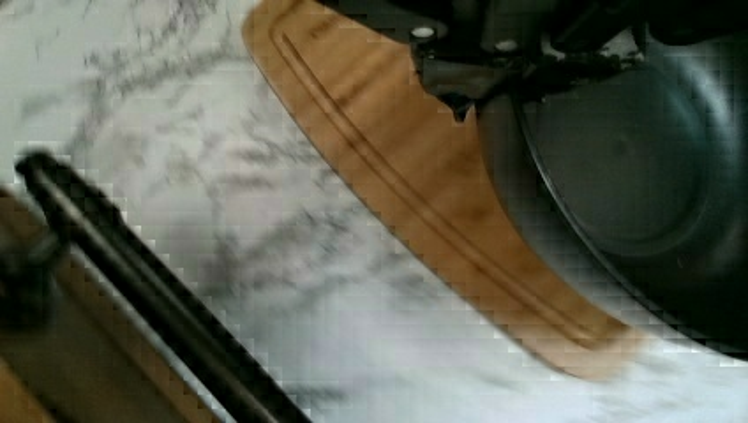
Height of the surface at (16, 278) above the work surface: 8.9 cm
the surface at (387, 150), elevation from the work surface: 2.0 cm
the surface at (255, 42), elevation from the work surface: 2.1 cm
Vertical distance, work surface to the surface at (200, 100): 0.0 cm
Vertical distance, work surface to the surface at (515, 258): 1.9 cm
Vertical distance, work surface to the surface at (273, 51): 2.1 cm
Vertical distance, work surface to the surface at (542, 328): 1.7 cm
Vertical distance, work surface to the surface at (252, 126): 0.0 cm
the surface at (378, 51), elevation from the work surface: 2.4 cm
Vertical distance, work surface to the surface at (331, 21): 2.5 cm
